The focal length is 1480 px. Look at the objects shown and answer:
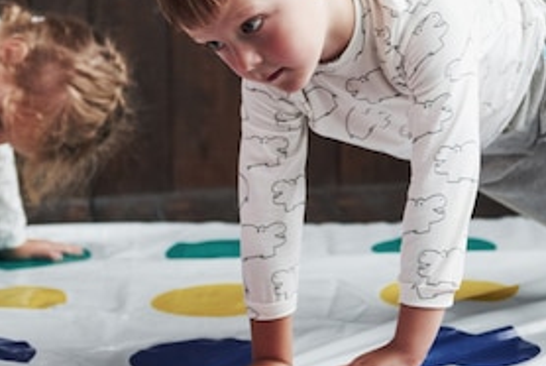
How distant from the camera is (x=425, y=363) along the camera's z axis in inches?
57.6

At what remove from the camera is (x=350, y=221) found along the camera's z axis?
228 cm

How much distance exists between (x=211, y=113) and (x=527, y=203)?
3.11ft

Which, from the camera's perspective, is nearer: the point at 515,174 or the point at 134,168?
the point at 515,174

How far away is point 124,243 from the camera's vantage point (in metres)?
2.10

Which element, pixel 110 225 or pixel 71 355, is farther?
pixel 110 225

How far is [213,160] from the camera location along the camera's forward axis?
8.37 feet

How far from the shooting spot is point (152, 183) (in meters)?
2.55

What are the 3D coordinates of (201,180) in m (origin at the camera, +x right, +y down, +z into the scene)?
(-0.12, -0.01, 2.56)

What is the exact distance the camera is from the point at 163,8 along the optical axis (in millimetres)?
1255

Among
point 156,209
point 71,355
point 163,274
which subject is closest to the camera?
point 71,355

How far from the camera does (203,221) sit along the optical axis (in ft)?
7.61

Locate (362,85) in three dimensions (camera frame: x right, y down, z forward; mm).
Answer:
(84, -91, 1381)

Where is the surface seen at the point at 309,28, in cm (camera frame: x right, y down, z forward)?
(3, -13, 128)

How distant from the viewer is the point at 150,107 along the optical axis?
2.52 meters

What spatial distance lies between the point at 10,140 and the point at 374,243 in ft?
1.82

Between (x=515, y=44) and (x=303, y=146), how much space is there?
0.81ft

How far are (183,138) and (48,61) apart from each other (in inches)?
30.0

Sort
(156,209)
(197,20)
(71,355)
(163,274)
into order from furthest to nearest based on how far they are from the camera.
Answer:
(156,209)
(163,274)
(71,355)
(197,20)

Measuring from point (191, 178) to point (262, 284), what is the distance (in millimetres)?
1170

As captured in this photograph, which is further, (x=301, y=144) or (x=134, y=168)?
(x=134, y=168)

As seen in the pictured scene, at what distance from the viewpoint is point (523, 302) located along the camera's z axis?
5.59 ft

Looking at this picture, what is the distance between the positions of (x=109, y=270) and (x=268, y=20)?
0.73 metres
